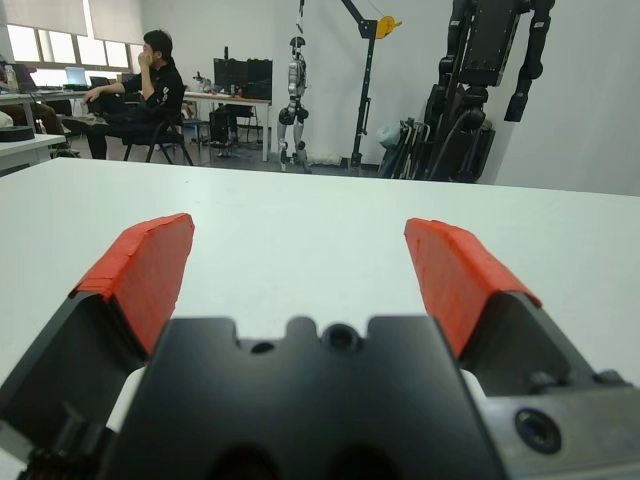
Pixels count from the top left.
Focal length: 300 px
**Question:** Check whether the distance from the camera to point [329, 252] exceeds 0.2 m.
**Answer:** yes

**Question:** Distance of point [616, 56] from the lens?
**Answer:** 1.82 m

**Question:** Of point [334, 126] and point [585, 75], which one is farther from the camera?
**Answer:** point [334, 126]

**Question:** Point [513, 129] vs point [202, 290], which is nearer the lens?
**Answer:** point [202, 290]

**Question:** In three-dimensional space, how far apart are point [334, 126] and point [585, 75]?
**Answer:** 2.27 m

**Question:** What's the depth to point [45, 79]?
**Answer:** 3.78 m

